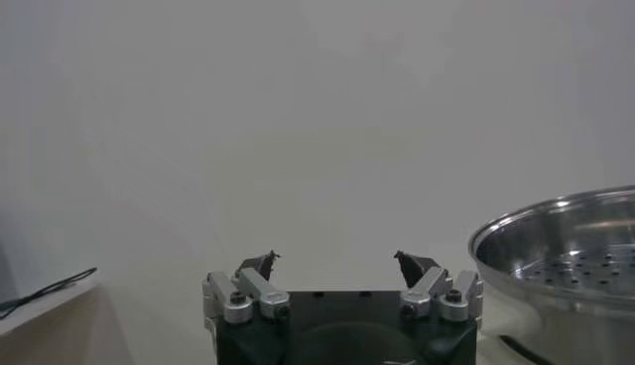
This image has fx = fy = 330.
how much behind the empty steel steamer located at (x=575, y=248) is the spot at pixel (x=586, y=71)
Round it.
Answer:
~0.19 m
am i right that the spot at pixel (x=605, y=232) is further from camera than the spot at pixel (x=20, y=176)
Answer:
no
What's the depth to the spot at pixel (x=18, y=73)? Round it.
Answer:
~0.62 m
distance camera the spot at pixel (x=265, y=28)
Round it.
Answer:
~0.59 m
